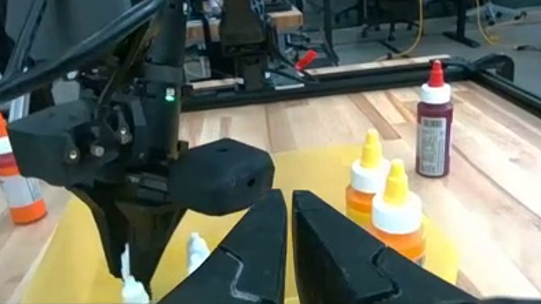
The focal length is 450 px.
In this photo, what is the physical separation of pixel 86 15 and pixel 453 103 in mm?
585

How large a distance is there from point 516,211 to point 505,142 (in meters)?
0.157

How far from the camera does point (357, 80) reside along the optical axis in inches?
30.96

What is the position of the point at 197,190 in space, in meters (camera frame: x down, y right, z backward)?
(0.021, -0.041, -0.248)

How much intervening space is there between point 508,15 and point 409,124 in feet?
16.028

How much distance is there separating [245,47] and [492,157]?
400 mm

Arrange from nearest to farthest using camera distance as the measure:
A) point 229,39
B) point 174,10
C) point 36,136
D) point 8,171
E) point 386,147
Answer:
point 36,136
point 174,10
point 8,171
point 386,147
point 229,39

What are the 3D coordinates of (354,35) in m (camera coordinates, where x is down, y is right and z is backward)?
(-1.143, 0.814, -4.377)

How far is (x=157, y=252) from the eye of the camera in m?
0.307

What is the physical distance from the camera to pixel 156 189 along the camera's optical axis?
28.0 cm

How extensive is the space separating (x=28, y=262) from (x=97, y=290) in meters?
0.094

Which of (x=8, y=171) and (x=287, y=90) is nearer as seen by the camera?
(x=8, y=171)

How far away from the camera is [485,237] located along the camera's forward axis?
379 millimetres

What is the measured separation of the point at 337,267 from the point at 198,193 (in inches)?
7.23

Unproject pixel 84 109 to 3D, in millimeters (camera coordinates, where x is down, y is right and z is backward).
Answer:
(-25, -109, -257)

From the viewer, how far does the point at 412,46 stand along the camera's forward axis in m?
4.137

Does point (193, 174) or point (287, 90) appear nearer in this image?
point (193, 174)

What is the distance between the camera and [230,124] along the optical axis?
2.236ft

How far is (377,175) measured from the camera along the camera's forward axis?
0.967 feet

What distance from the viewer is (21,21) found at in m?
0.217

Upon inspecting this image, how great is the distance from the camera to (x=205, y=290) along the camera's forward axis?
62mm

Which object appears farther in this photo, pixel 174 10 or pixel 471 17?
pixel 471 17

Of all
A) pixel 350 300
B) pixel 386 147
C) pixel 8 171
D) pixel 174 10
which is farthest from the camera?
pixel 386 147
